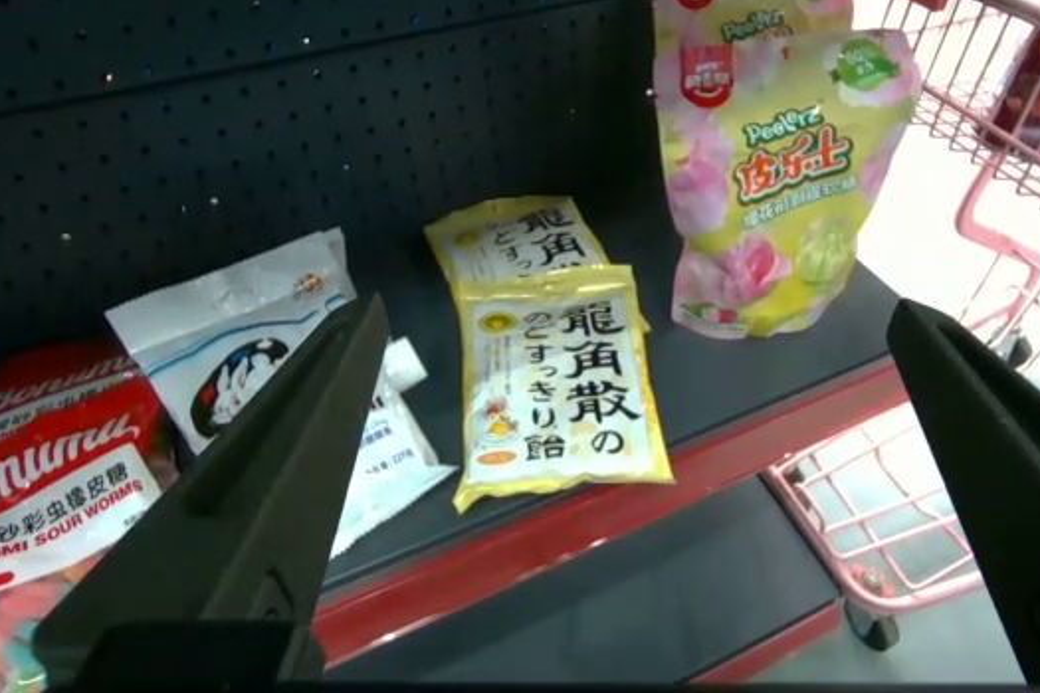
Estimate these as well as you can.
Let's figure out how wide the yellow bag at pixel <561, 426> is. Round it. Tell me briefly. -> Best guess: 12 centimeters.
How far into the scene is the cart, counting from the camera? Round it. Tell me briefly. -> Approximately 96 centimeters.
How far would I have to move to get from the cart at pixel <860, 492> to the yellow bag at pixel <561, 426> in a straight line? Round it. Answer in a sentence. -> That's roughly 71 centimeters.
